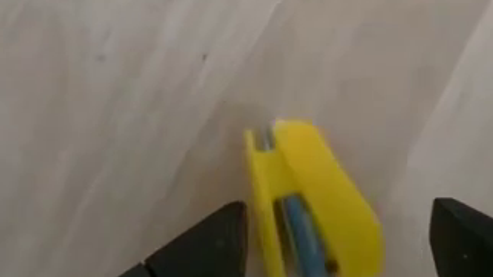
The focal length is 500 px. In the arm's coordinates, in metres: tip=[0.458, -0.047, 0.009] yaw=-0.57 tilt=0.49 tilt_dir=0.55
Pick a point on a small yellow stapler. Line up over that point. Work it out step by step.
Small yellow stapler: pixel (313, 213)
Where the gripper would land: (339, 218)
Gap right in the picture ≈ -0.007 m
Gap up in the picture ≈ 0.002 m
Picture right, in the arm's axes = (cos(yaw), sin(yaw)) = (cos(-0.57), sin(-0.57)) = (0.842, -0.540)
Picture up, in the arm's axes = (-sin(yaw), cos(yaw)) = (0.540, 0.842)
Move = gap right · picture right + gap up · picture up = -0.007 · (0.842, -0.540) + 0.002 · (0.540, 0.842) = (-0.005, 0.005) m
Goal = tip + move = (0.458, -0.047) + (-0.005, 0.005) = (0.453, -0.042) m
Length of the move = √((-0.005)² + 0.005²) = 0.007 m
Lined up already (within 0.02 m)? 0.007 < 0.02, so yes
